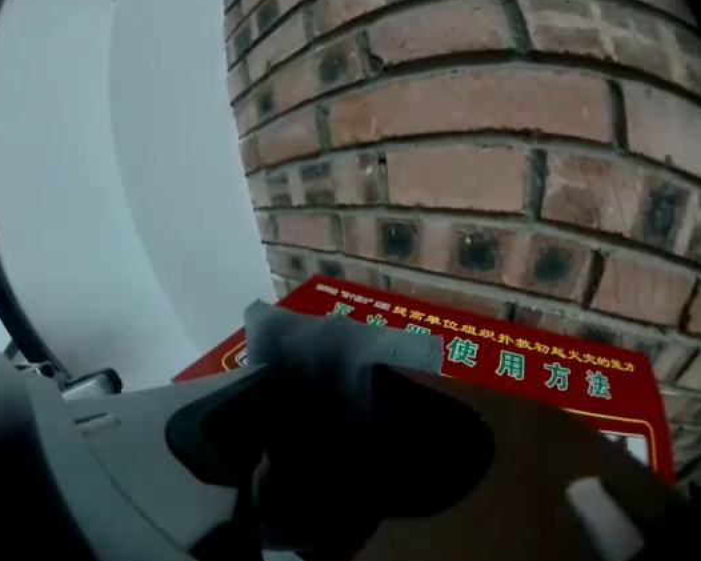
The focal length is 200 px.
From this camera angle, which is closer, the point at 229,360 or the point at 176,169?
the point at 229,360

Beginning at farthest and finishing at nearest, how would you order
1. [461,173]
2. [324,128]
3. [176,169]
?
1. [176,169]
2. [324,128]
3. [461,173]

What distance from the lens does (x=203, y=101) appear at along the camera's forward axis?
192mm

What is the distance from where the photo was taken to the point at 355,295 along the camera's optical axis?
20.5 cm

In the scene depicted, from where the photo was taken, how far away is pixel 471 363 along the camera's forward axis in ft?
0.41

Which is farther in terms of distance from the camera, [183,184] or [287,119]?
[183,184]

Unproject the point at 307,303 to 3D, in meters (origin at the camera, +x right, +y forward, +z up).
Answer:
(-0.045, 0.206, -0.024)

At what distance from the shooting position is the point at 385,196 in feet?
0.58

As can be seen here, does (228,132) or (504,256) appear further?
(228,132)

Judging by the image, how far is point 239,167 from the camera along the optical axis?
0.866 ft

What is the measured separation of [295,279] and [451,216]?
9.84 inches

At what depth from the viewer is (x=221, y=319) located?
308 millimetres

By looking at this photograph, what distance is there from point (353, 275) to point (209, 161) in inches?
11.13

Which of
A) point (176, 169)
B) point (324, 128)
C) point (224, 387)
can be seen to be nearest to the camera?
point (224, 387)

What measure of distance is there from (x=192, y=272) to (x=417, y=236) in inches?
12.43

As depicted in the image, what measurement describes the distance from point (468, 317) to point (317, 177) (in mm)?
203

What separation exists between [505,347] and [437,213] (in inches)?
4.56

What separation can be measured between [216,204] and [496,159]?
1.145ft

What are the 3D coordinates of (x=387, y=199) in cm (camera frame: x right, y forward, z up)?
(3.5, 17.6, 7.4)

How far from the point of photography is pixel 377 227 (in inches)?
7.71

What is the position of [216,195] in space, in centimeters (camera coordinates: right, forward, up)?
(-20.8, 25.8, 13.3)

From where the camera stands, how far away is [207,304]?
0.929 feet

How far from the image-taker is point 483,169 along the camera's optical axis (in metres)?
0.12
